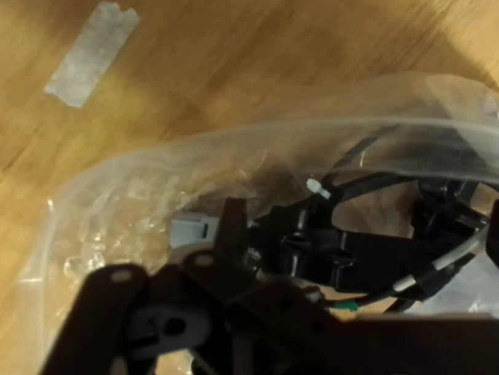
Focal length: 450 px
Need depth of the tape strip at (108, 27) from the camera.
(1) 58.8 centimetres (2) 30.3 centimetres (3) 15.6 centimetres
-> (3)
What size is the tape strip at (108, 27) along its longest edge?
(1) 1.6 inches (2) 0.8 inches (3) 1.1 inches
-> (1)
